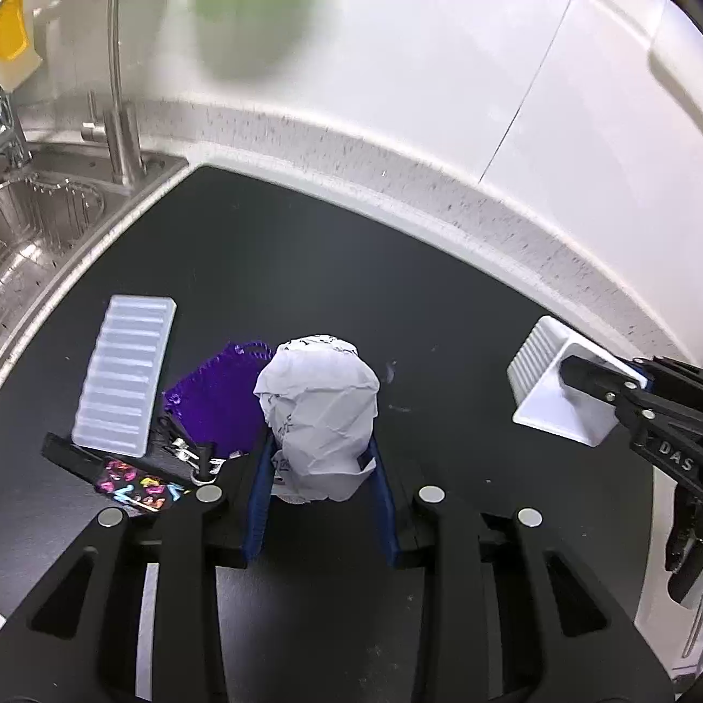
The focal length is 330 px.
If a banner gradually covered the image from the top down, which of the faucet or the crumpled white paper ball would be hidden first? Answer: The faucet.
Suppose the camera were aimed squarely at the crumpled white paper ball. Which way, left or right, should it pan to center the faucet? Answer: Left.
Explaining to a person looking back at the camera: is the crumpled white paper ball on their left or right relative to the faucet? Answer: Left.
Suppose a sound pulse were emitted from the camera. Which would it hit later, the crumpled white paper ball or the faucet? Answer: The faucet.
